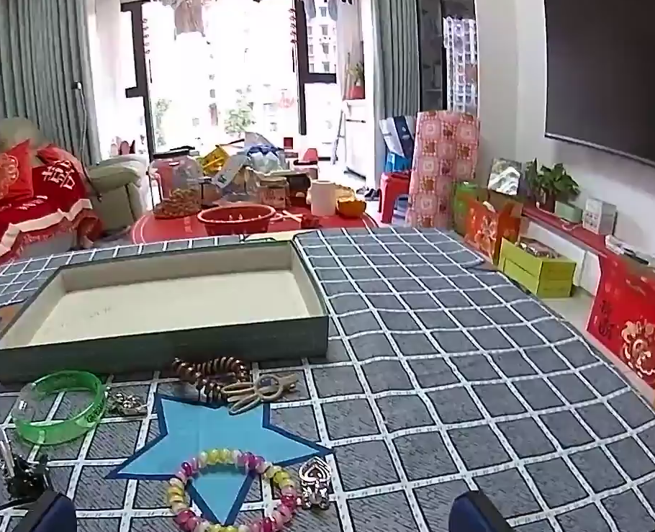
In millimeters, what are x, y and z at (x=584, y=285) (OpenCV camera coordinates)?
(1215, 21, 1842)

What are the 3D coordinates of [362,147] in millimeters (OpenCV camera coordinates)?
(356, -1160, 4200)

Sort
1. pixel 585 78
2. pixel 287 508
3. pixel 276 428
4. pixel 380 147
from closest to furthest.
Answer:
pixel 287 508
pixel 276 428
pixel 585 78
pixel 380 147

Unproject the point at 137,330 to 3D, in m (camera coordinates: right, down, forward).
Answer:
(-0.175, 0.055, 0.379)

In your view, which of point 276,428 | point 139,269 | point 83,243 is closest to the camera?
point 276,428

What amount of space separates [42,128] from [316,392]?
3.660 meters

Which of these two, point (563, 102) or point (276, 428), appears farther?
point (563, 102)

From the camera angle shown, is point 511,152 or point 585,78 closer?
point 585,78

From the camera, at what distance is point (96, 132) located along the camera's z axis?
123.66 inches

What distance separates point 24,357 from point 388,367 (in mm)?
296

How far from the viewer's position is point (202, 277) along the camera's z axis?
0.504 metres

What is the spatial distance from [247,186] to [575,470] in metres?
1.361

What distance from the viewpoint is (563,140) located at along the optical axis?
6.987ft

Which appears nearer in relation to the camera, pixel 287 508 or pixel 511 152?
pixel 287 508

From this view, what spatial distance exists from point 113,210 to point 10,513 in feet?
8.580

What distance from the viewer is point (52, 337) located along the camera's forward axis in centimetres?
36.9

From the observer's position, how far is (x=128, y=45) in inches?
161.40

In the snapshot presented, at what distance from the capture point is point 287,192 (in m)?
1.368

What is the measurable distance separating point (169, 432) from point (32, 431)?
3.94 inches

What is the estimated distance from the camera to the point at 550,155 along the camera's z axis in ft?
7.926

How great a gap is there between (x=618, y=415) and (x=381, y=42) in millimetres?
3634

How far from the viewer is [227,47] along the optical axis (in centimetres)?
429.3

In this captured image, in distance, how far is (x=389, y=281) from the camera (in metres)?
0.509
